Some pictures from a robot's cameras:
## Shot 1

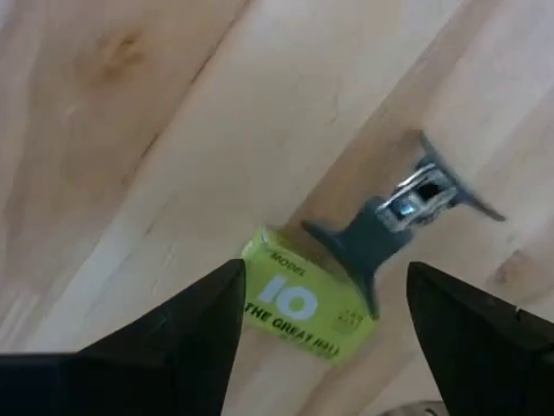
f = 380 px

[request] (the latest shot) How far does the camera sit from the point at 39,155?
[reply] 12.4 centimeters
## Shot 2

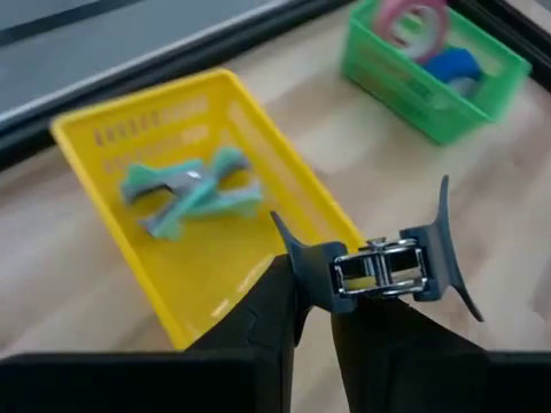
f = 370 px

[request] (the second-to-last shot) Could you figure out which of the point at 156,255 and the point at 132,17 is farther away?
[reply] The point at 156,255
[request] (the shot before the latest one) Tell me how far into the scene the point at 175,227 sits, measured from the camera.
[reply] 14.6 centimeters
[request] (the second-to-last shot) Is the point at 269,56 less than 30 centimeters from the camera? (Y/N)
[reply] Y
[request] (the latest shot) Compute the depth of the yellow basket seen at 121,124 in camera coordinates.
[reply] 23.3 centimeters
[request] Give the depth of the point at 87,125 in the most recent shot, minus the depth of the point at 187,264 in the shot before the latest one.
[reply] 6.5 centimeters
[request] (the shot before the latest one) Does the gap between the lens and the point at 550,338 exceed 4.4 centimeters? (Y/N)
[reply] Y
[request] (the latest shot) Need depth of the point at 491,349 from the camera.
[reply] 26.4 centimeters
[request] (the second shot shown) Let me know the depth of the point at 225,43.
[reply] 33.9 centimeters
